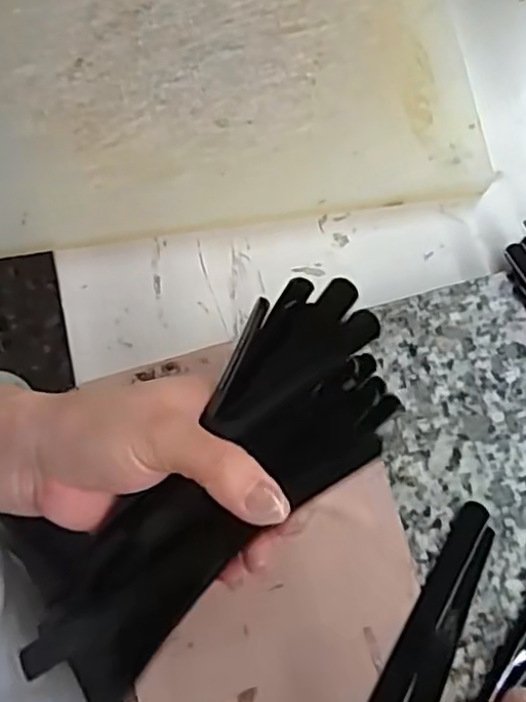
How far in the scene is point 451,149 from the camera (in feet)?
1.34

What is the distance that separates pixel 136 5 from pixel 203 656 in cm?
38.7

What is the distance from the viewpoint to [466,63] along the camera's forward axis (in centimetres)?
43.2

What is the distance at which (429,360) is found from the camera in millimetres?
378

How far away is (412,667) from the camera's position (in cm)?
34.7

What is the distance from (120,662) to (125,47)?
0.35 metres

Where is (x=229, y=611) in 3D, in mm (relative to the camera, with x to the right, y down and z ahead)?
(-16, 127, 354)

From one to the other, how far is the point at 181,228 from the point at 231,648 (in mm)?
231

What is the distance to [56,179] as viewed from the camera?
40.9cm

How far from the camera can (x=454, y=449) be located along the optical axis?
369 mm

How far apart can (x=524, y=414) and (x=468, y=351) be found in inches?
1.72

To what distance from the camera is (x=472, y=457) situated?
14.46 inches

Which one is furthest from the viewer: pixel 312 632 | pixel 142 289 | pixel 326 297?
pixel 142 289

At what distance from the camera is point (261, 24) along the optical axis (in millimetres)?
431

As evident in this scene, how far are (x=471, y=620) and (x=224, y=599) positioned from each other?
12.2 cm

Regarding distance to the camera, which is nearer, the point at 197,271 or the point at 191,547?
the point at 191,547

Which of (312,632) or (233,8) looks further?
(233,8)

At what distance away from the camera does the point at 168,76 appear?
42.2cm

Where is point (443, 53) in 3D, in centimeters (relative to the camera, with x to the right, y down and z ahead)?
(11.8, -19.3, 42.7)

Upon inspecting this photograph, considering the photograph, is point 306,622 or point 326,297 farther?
point 306,622

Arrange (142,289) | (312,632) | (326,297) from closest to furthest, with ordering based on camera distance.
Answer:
(326,297) < (312,632) < (142,289)

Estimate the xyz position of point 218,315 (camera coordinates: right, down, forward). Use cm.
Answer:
(-2.6, -2.2, 41.3)

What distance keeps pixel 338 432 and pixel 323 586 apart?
0.320 ft
